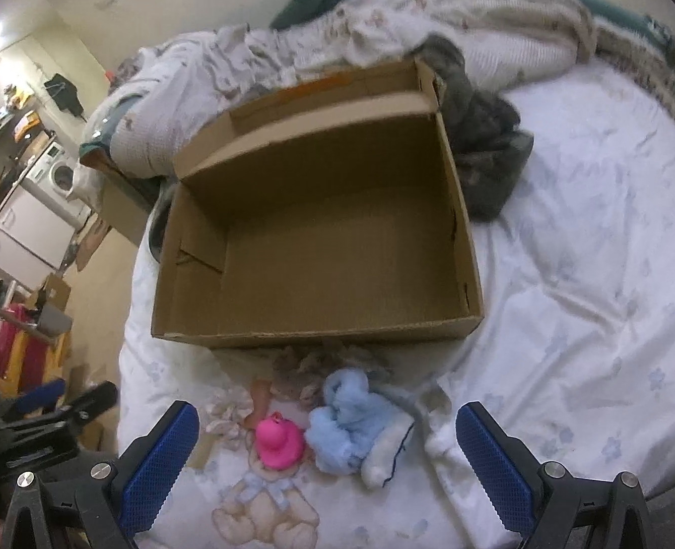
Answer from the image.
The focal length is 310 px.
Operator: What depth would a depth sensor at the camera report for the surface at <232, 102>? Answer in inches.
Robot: 21.4
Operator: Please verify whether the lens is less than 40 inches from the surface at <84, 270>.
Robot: No
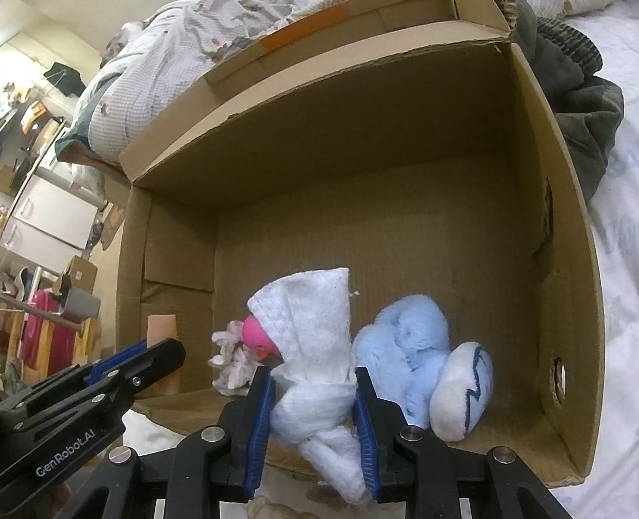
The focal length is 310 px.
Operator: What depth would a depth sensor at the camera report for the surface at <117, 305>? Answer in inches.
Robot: 7.8
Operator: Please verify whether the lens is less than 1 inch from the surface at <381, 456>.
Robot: No
